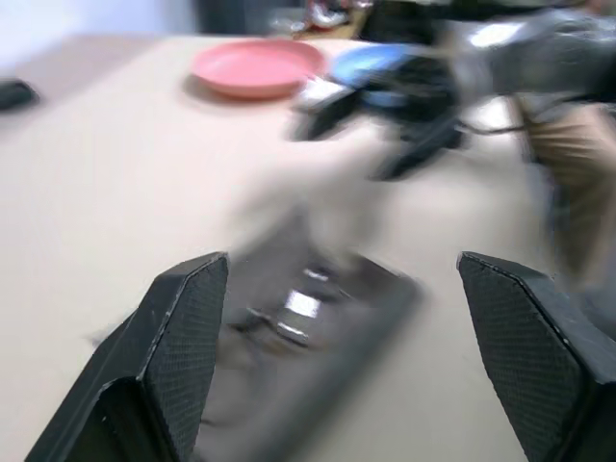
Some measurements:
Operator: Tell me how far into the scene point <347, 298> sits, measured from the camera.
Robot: 10.2 in.
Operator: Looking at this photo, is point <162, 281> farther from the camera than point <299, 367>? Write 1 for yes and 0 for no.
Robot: 0
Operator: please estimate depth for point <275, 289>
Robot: 10.6 in.
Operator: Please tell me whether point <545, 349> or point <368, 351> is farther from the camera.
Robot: Point <368, 351>.
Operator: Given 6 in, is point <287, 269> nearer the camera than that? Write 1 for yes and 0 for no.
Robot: 0
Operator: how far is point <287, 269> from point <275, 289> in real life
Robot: 0.8 in.
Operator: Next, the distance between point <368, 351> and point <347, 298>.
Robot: 1.6 in.
